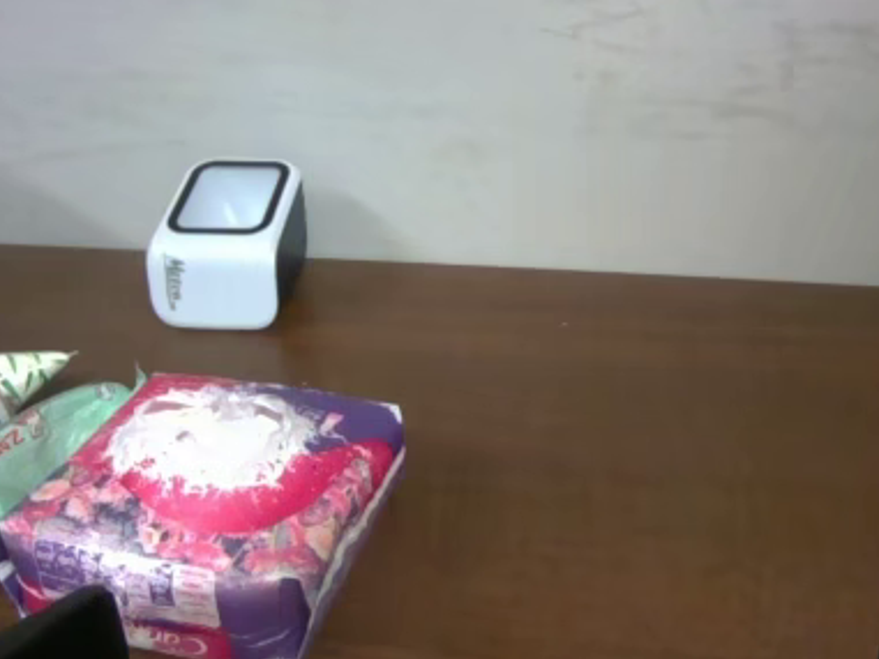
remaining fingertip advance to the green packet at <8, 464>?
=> Roughly 20.6 cm
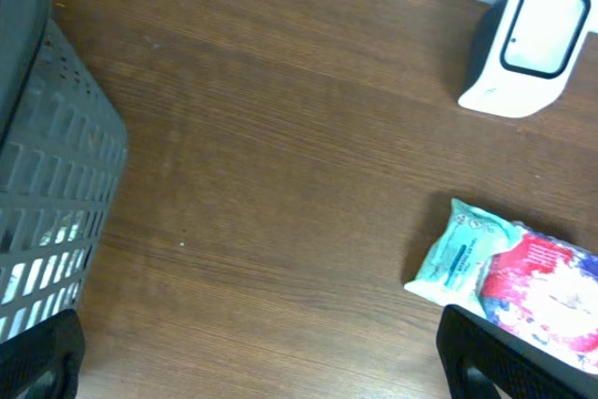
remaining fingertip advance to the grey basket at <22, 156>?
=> Roughly 11.6 cm
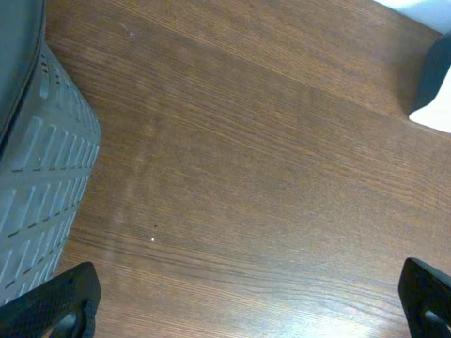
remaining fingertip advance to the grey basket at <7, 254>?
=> Roughly 5.6 cm
